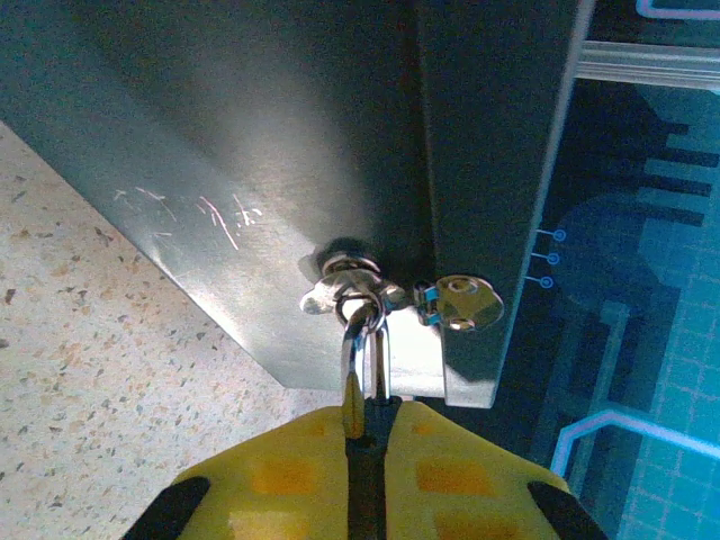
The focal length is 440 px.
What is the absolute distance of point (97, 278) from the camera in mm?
121

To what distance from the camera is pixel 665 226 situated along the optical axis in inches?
24.02

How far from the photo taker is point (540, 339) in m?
0.639

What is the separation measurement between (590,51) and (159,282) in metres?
0.730

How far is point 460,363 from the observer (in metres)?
0.121

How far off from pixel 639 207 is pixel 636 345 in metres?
0.198

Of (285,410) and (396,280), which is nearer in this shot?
(396,280)

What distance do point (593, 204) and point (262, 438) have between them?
27.10 inches

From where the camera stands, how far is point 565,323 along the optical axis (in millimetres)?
632

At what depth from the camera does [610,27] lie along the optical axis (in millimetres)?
613

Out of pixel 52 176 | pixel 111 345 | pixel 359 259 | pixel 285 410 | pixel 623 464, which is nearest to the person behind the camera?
pixel 359 259

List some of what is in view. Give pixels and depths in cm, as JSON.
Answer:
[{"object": "tiny bluish silver-shackled padlock", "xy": [347, 354], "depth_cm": 8.5}]

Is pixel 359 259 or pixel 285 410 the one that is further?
pixel 285 410

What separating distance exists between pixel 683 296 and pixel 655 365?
10.1cm

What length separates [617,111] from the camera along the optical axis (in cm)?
65.5

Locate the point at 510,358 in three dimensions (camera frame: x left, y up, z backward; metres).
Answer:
(-0.223, -0.132, -0.647)

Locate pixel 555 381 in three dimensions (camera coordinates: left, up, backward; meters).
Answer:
(-0.279, -0.161, -0.623)

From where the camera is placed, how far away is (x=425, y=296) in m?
0.085
